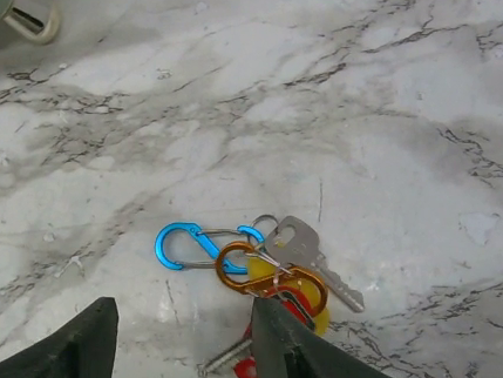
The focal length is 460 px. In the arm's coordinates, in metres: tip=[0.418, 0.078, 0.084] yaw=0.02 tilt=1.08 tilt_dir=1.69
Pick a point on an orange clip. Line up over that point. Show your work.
Orange clip: pixel (256, 288)
Going straight down, the gripper lands at: (216, 316)
Offset right in the image ≈ 0.018 m
Offset up in the image ≈ 0.012 m
Image right, in the arm's axes = (cos(yaw), sin(yaw)) = (cos(0.02), sin(0.02)) = (1.000, 0.020)
Image up, in the arm's axes = (-sin(yaw), cos(yaw)) = (-0.020, 1.000)
Move = offset right × image right + offset up × image up = 0.018 × (1.000, 0.020) + 0.012 × (-0.020, 1.000) = (0.018, 0.012) m
Goal = tip + move = (0.418, 0.078) + (0.018, 0.012) = (0.436, 0.090) m
Distance to move = √(0.018² + 0.012²) = 0.022 m
Lined up before the move (within 0.02 m)? 0.022 ≥ 0.02, so no
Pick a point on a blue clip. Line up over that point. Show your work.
Blue clip: pixel (198, 235)
Going straight down, the gripper lands at: (216, 316)
Offset right in the image ≈ -0.007 m
Offset up in the image ≈ 0.037 m
Image right, in the arm's axes = (cos(yaw), sin(yaw)) = (cos(0.02), sin(0.02)) = (1.000, 0.020)
Image up, in the arm's axes = (-sin(yaw), cos(yaw)) = (-0.020, 1.000)
Move = offset right × image right + offset up × image up = -0.007 × (1.000, 0.020) + 0.037 × (-0.020, 1.000) = (-0.008, 0.037) m
Goal = tip + move = (0.418, 0.078) + (-0.008, 0.037) = (0.410, 0.115) m
Distance to move = √((-0.008)² + 0.037²) = 0.038 m
Lined up before the move (within 0.02 m)? 0.038 ≥ 0.02, so no
